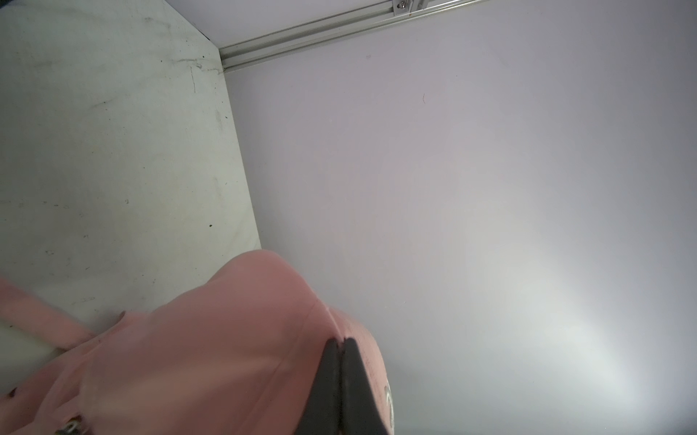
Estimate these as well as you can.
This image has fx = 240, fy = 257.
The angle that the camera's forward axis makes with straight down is 86 deg.
